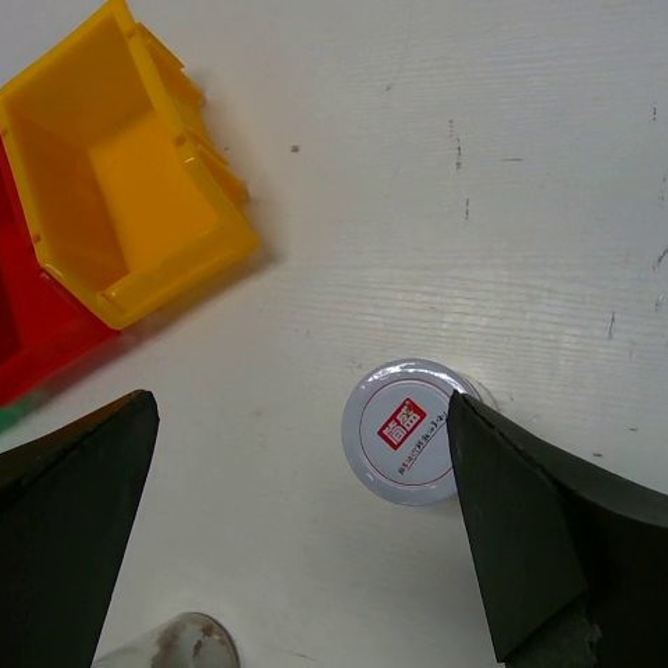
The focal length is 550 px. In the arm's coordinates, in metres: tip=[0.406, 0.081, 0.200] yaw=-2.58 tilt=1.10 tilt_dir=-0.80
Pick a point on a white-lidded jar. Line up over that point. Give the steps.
White-lidded jar: pixel (397, 409)
Spot straight below the gripper: (387, 416)
Error right in the image ≈ 0.004 m
Error up in the image ≈ 0.002 m
Image right, in the arm's axes = (cos(yaw), sin(yaw)) = (cos(-2.58), sin(-2.58)) = (-0.846, -0.533)
Image up, in the arm's axes = (-sin(yaw), cos(yaw)) = (0.533, -0.846)
Move = error right * image right + error up * image up = 0.004 * (-0.846, -0.533) + 0.002 * (0.533, -0.846) = (-0.002, -0.004) m
Goal = tip + move = (0.406, 0.081) + (-0.002, -0.004) = (0.404, 0.077) m
Length of the move = sqrt((-0.002)^2 + (-0.004)^2) = 0.004 m
Lined up before moving (within 0.02 m)? 0.004 < 0.02, so yes
